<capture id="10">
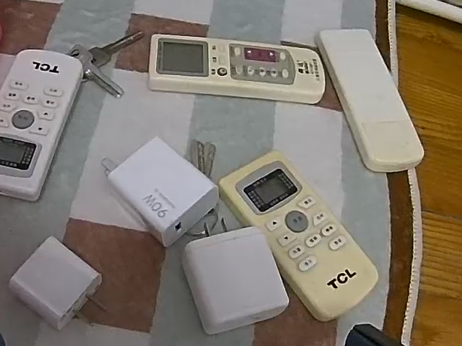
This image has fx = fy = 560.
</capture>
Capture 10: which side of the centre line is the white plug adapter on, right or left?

Left

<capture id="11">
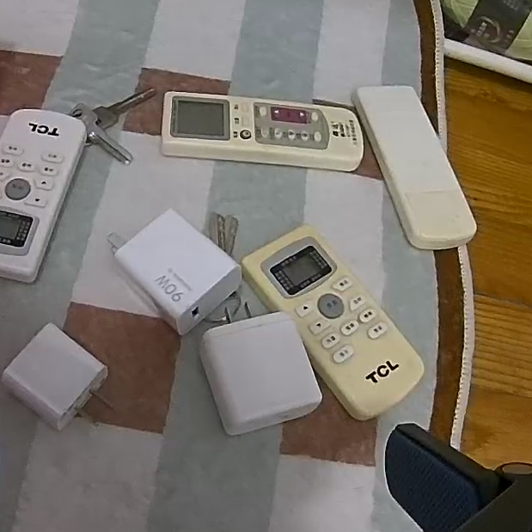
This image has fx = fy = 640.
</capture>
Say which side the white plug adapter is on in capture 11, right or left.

Left

